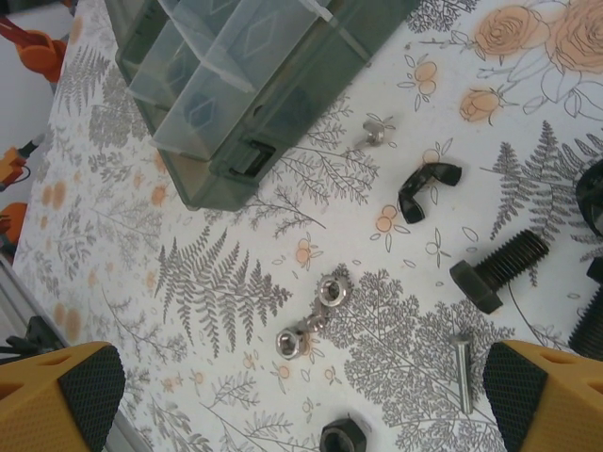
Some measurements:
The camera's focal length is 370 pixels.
Q1. Estimate the dark hex nut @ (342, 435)'s position minus the fingertip point, component-wise along the camera axes x right, y down, z forward, in mm.
A1. (22, 84, 113)

Q2. Work out the vector from the gripper's fingertips to the slim silver screw, giving x, y, z in mm along the camera axes x right, y down, z forward.
A2. (77, 23, 88)

